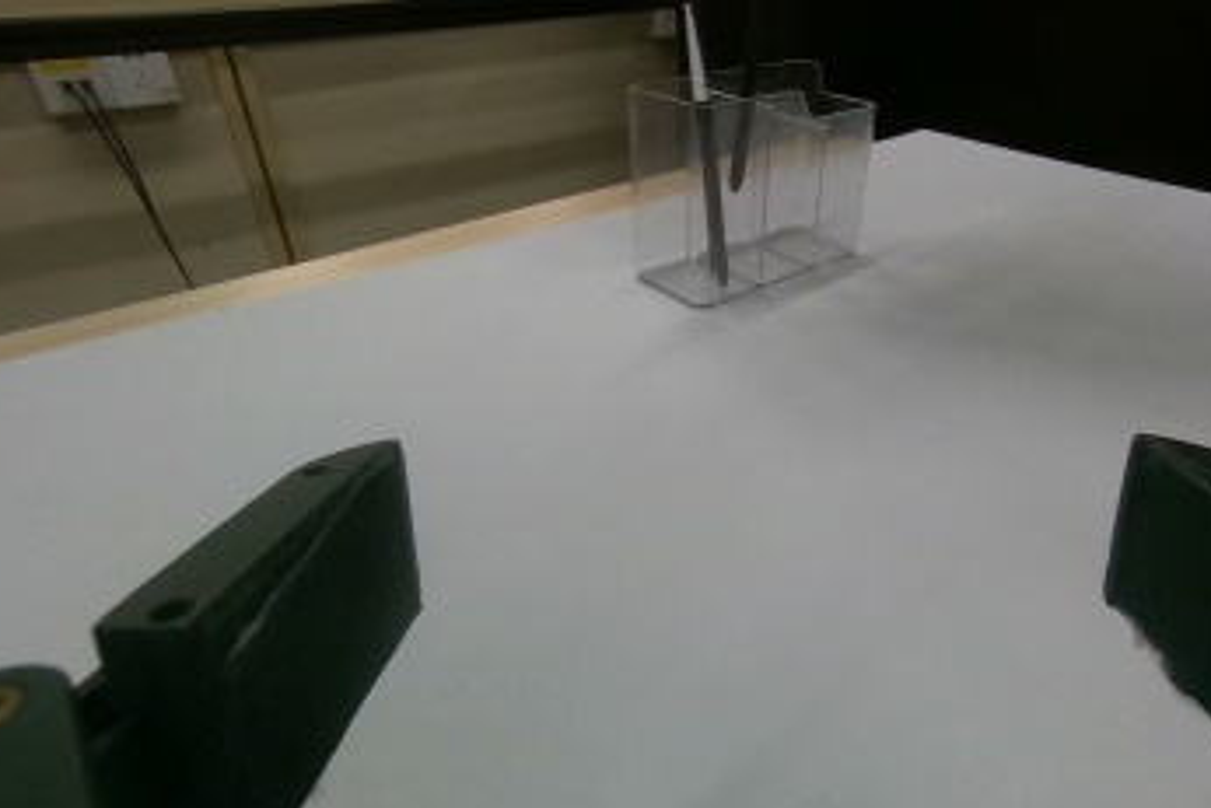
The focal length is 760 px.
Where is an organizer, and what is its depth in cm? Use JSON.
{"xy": [771, 152], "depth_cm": 37.0}
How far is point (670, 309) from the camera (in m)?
0.39
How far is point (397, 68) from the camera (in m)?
1.43
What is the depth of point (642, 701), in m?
0.20
